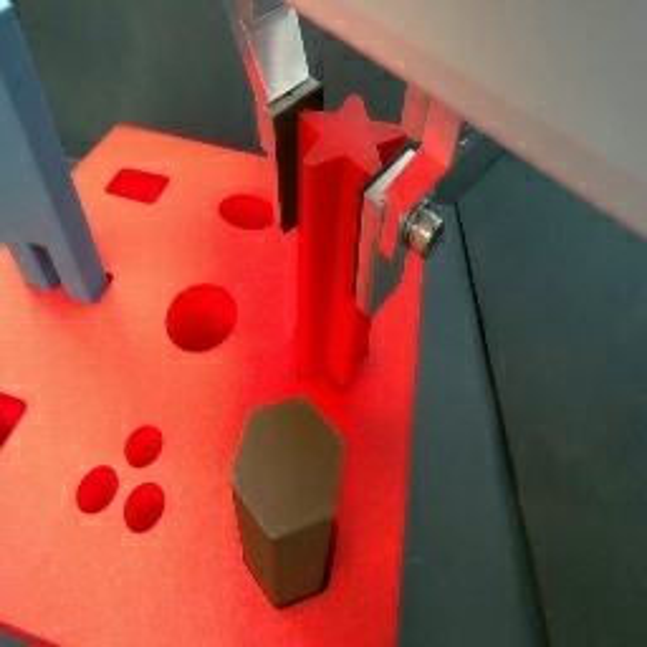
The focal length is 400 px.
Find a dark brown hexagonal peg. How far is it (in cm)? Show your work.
Pixel: (289, 458)
Opposite edges: (233, 494), (335, 507)
Apparent size = √((335 − 233)² + (507 − 494)²) = 103 px
Physical size ≈ 2.8 cm
Depth = focal length × physical size ÷ apparent size = 400 × 2.8 ÷ 103 = 10.9 cm
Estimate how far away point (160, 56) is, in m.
0.31
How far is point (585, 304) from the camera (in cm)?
22.4
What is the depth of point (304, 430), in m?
0.12
